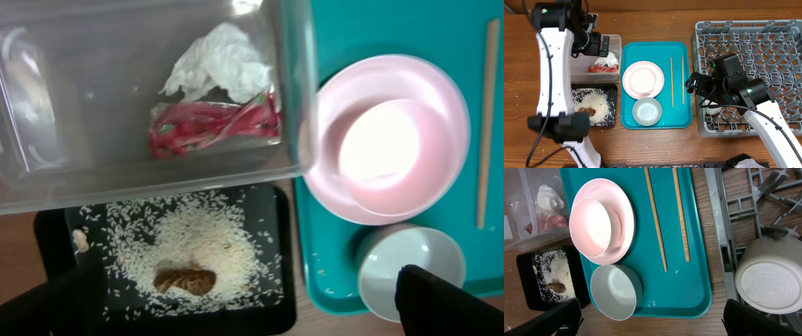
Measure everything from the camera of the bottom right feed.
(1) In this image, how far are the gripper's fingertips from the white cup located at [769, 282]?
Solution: ~11.2 cm.
